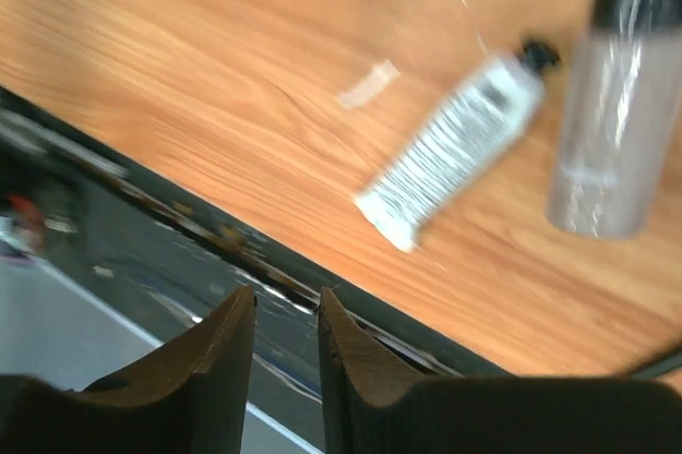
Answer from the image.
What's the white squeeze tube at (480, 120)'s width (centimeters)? I'd estimate 3.3 cm.
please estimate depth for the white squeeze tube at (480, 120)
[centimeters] Around 19.6 cm.
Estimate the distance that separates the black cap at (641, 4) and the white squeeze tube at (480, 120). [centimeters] Approximately 6.4 cm.
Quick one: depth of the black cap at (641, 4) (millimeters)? 144 mm, roughly.
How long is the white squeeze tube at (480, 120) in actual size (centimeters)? Estimated 11.2 cm.
